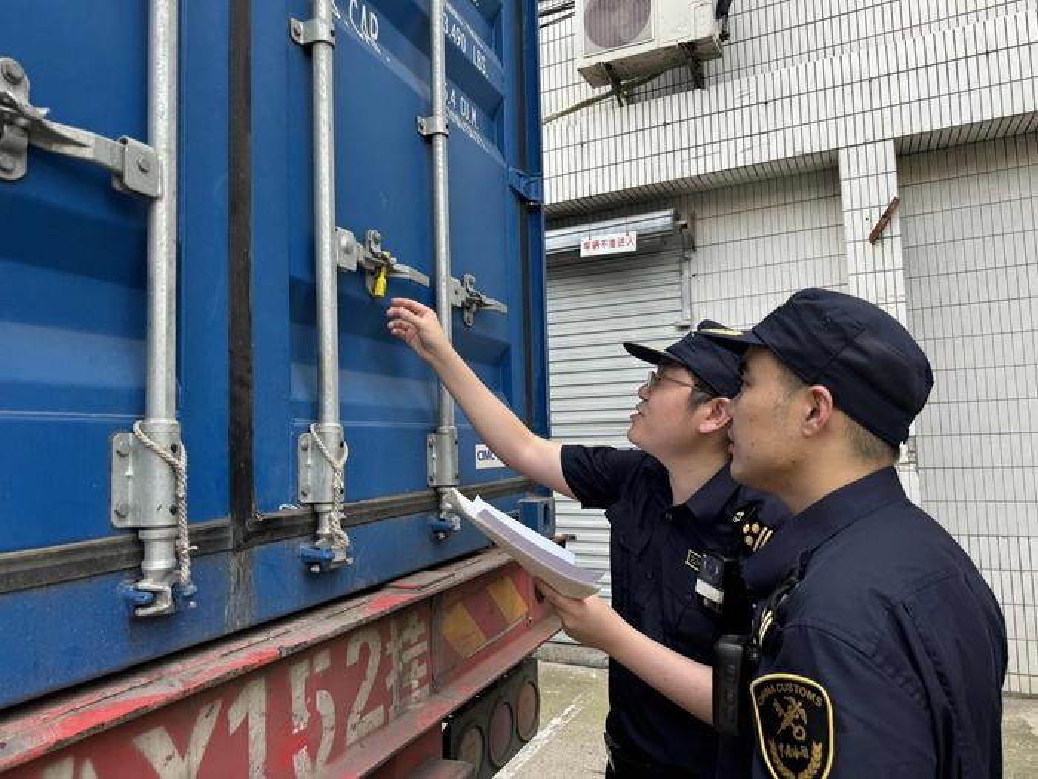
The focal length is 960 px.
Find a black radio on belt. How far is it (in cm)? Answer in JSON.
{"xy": [733, 681], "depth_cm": 113.1}
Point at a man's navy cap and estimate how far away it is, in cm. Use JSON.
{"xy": [844, 355], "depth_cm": 106.1}
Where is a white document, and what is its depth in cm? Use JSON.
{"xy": [528, 548], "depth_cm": 122.5}
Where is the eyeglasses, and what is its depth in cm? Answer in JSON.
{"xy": [688, 385], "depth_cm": 164.4}
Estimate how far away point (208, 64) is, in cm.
122.8
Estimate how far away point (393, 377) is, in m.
1.622
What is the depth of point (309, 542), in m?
1.334
